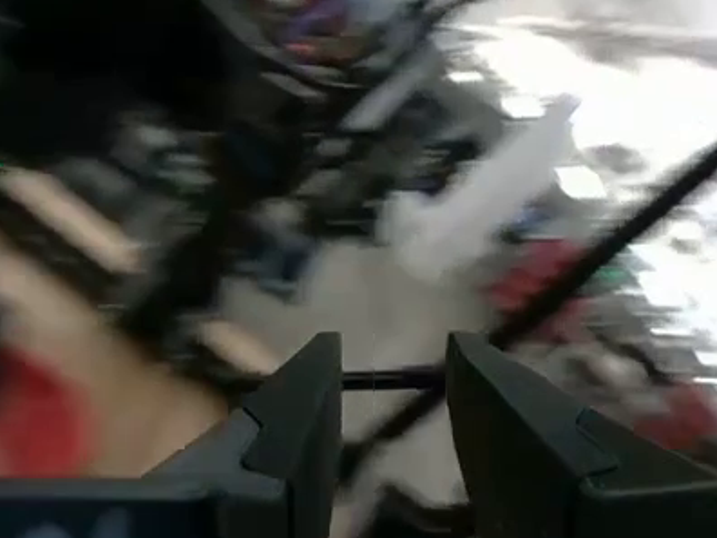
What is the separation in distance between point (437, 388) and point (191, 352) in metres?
0.35

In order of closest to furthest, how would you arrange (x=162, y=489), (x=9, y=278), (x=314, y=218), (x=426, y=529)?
1. (x=162, y=489)
2. (x=9, y=278)
3. (x=426, y=529)
4. (x=314, y=218)

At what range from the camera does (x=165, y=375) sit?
760mm

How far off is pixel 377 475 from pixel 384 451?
0.115 ft

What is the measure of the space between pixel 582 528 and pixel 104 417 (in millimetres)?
655

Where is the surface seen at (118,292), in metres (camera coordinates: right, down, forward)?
(-0.322, 0.031, 0.780)

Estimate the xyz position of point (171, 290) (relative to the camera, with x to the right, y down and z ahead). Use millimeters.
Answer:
(-236, 27, 732)

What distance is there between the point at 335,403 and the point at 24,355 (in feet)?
1.94

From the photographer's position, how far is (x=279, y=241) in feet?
7.21

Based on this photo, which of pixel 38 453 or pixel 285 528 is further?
pixel 38 453

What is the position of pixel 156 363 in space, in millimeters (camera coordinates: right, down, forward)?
(-265, 123, 764)

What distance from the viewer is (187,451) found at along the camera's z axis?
2.46 inches

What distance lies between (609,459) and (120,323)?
773 millimetres

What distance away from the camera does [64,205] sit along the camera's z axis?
2.731 ft

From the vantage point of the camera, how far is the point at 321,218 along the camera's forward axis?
209.5 cm

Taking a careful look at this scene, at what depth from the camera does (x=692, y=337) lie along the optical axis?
372.1cm

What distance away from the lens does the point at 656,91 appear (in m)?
3.93

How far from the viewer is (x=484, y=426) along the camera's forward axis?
0.282 ft

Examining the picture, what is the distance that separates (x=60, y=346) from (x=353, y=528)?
0.46 meters

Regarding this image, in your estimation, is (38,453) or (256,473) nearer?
(256,473)

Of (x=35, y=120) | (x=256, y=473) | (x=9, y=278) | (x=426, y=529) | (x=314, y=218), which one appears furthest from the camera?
(x=314, y=218)

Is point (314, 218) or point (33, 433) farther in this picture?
point (314, 218)

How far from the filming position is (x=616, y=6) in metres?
3.73
